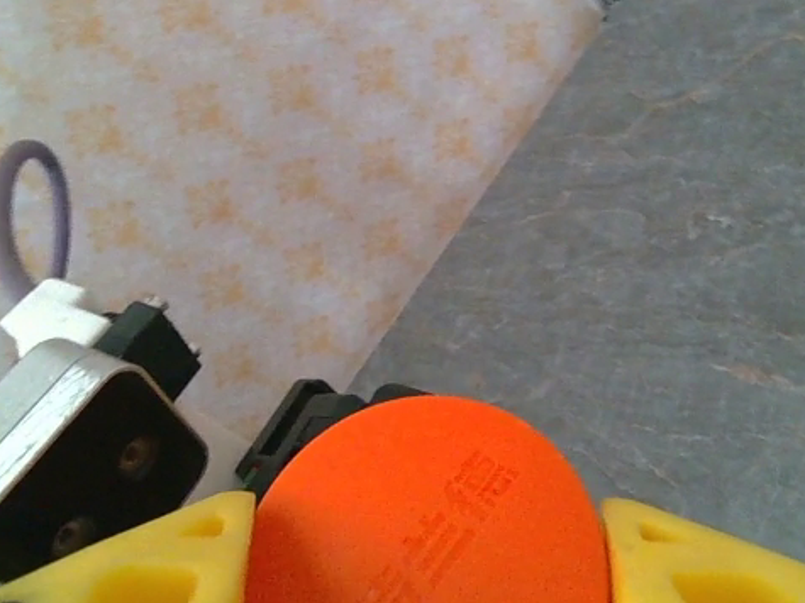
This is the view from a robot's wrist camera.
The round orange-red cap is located 0.018 m from the end effector's fingertips.
